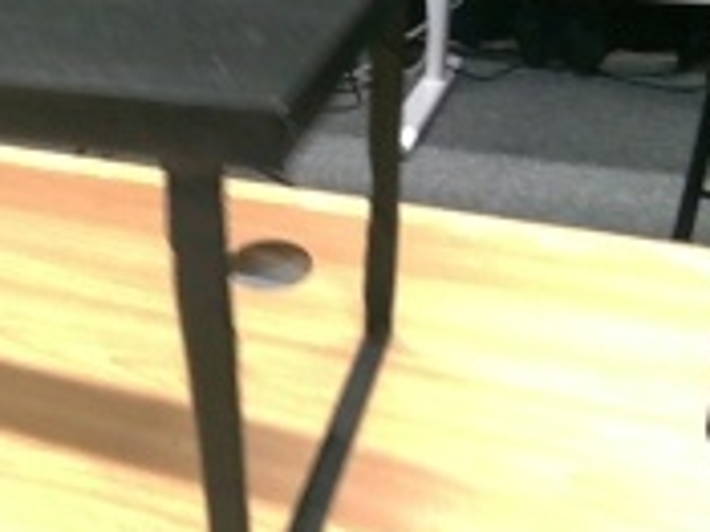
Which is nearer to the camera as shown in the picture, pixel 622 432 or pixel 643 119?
pixel 622 432

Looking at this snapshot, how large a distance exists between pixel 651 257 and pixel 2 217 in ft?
1.259

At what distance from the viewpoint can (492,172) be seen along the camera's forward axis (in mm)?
1913

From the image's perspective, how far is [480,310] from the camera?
46.9 cm

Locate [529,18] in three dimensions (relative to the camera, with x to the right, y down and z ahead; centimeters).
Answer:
(45.3, -65.9, 239.4)

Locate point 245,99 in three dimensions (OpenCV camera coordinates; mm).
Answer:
(-21, -32, 167)

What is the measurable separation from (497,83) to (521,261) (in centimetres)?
187.7

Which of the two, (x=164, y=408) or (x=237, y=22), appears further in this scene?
(x=164, y=408)

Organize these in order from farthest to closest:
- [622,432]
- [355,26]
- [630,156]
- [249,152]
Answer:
[630,156] > [622,432] > [355,26] > [249,152]

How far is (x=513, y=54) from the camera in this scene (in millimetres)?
2449

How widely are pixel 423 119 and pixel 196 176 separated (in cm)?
196.6

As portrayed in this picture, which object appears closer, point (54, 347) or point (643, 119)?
point (54, 347)

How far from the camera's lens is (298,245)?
517 millimetres

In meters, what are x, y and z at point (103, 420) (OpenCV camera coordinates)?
(-0.116, 0.071, 0.395)

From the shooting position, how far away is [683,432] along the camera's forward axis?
0.404 meters

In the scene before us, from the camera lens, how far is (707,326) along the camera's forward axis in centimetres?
46.2

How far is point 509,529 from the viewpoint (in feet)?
1.171

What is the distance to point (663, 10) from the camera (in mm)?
2327

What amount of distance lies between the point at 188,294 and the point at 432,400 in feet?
0.785

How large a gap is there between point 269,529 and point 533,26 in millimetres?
2231

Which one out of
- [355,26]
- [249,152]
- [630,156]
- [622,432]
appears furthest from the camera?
[630,156]

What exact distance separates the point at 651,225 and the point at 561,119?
1.519 feet

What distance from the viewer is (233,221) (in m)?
0.536
